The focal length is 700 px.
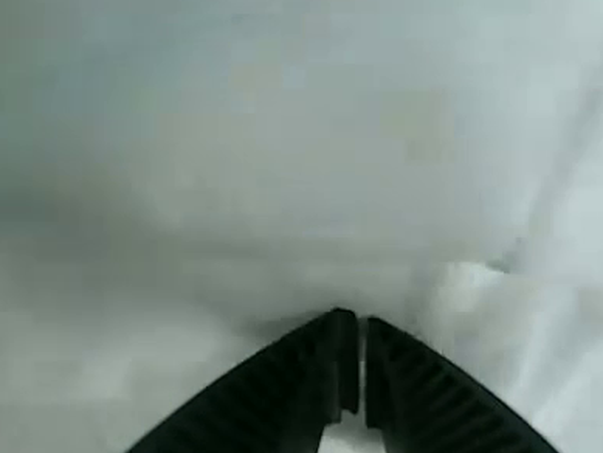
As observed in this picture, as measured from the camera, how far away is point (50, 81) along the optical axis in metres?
0.131

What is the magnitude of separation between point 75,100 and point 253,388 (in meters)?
0.062

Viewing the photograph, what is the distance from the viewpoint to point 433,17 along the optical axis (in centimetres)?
11.4

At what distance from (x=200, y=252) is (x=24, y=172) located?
3.5 centimetres

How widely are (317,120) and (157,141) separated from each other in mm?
30

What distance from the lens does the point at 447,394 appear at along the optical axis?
0.351 ft

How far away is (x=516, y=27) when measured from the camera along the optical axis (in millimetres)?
111

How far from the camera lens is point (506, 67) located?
0.114 meters

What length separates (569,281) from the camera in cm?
12.9

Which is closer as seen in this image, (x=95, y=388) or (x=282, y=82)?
(x=282, y=82)

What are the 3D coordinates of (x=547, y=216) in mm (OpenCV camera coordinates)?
(45, -2, 124)

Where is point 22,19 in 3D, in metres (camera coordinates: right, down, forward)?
(-0.047, -0.035, 0.128)

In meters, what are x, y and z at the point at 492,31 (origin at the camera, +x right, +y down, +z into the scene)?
(0.031, -0.032, 0.113)

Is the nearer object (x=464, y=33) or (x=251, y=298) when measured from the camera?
(x=464, y=33)

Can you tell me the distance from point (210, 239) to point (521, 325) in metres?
0.064

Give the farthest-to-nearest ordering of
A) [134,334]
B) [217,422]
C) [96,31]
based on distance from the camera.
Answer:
[134,334], [96,31], [217,422]

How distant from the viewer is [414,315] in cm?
13.9

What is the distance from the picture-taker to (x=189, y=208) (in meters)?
0.137

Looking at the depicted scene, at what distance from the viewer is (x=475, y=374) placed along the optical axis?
5.60 inches

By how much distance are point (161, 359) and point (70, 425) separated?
32 mm

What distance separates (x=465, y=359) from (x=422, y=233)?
3.0 centimetres

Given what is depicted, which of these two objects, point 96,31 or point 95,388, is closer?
point 96,31

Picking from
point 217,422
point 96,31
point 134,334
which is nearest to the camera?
point 217,422
